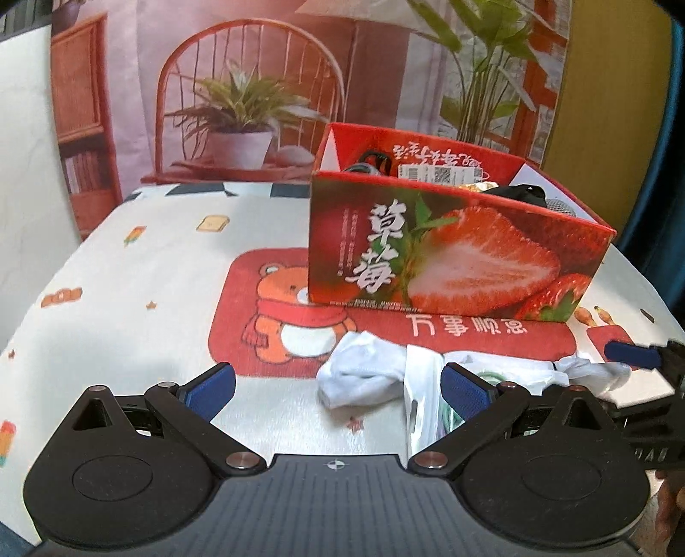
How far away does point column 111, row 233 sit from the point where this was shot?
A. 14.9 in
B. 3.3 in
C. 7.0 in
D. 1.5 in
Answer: A
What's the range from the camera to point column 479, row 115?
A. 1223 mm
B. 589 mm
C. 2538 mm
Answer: B
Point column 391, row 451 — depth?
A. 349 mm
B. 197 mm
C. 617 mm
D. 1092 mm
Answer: B
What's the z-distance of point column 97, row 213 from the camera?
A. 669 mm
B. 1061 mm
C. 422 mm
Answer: A
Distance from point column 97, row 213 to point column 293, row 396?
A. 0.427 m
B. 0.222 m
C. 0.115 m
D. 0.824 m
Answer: D
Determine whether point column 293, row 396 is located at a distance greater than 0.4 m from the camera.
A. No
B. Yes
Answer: A
